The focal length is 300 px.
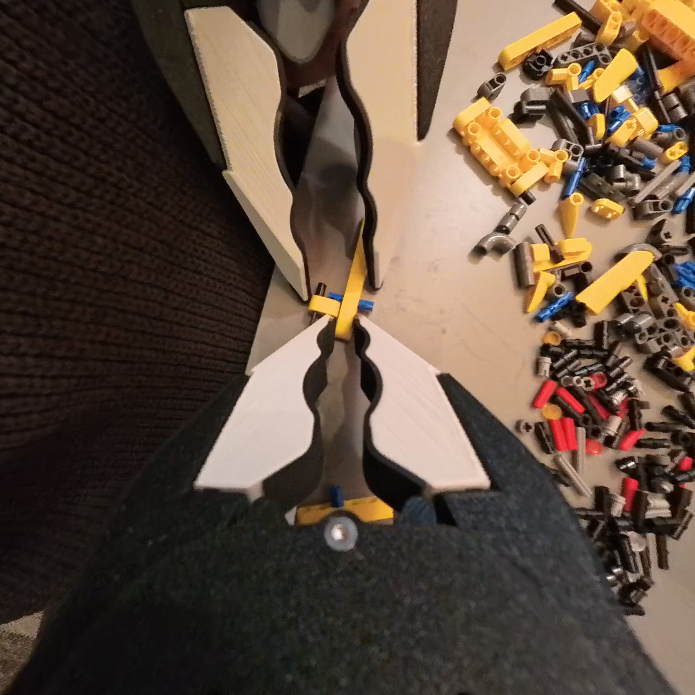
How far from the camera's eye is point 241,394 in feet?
0.289

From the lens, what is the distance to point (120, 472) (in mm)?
126

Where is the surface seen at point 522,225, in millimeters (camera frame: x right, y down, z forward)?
(100, -70, 167)

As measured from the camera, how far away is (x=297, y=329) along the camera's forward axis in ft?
0.508

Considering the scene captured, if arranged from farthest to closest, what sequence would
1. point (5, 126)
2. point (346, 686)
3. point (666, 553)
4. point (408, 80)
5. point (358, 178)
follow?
point (666, 553) → point (358, 178) → point (408, 80) → point (5, 126) → point (346, 686)

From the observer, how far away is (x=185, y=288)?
0.120 meters

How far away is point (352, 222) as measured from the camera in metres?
0.163

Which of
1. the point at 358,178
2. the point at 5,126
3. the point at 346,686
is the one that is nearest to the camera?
the point at 346,686

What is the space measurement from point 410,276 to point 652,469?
0.157 m

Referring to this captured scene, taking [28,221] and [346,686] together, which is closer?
[346,686]

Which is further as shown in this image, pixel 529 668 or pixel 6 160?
pixel 6 160

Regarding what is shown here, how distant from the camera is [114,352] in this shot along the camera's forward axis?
104 millimetres

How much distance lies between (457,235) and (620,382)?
11.6cm

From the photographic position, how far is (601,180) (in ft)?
0.541

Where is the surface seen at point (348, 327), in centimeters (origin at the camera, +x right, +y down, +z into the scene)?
(0.1, -1.1, 15.1)

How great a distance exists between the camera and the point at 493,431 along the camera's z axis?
7.7 cm

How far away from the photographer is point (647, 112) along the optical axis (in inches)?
6.65

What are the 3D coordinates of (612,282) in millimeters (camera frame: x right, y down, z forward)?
(139, -34, 154)

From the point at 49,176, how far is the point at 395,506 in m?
0.132

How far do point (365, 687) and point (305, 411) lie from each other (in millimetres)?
53

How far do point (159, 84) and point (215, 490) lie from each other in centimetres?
13.9

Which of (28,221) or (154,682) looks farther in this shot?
(28,221)

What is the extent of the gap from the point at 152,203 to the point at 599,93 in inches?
9.57
